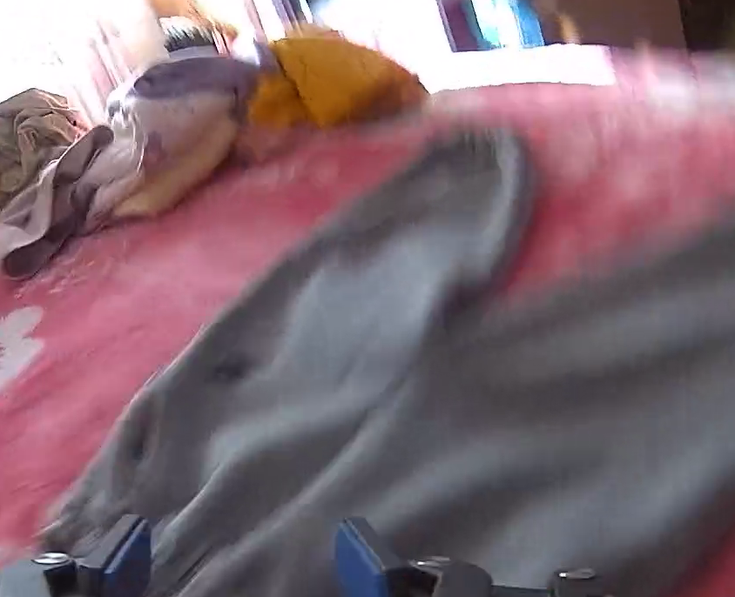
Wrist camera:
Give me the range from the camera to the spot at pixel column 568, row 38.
140.8 centimeters

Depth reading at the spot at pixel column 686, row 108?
58.2 centimeters

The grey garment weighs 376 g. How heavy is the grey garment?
376 g

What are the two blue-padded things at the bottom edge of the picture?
the gripper's jaws

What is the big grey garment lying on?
It's lying on a pink and white blanket or bedspread.

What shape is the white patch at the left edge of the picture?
It's a rounded, lobed shape, like part of a flower.

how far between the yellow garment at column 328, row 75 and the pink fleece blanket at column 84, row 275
38.6 centimeters

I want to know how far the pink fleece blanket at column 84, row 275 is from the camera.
65.4 centimeters

